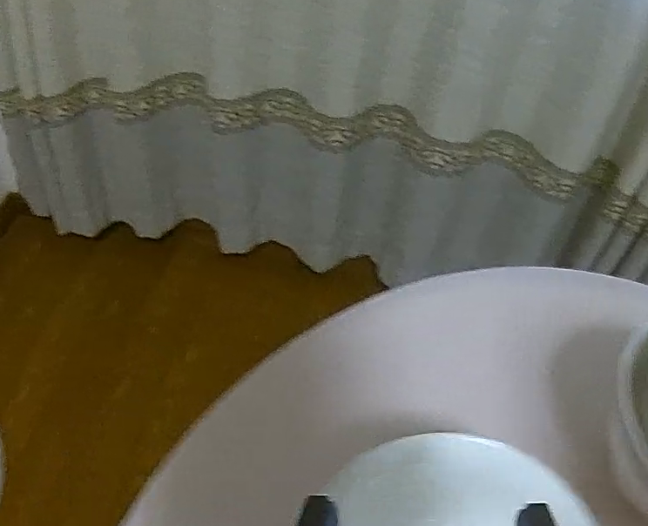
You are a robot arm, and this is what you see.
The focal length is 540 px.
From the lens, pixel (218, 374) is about 46 in away.
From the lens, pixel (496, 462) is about 9 in away.
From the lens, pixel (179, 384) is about 45 in away.
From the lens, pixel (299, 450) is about 11 in away.
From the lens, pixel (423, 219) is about 43 in away.
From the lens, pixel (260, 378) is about 12 in away.
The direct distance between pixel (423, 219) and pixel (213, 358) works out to 22 in.
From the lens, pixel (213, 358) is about 47 in away.
